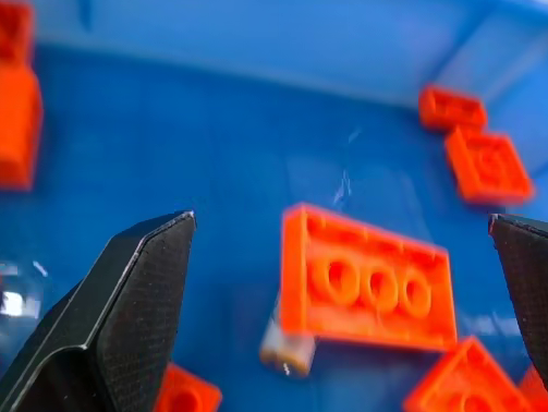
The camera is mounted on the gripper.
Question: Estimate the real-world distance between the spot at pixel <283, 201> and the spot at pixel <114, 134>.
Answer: Approx. 63 mm

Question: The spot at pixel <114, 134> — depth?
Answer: Approx. 147 mm

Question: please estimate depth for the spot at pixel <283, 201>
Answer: Approx. 157 mm

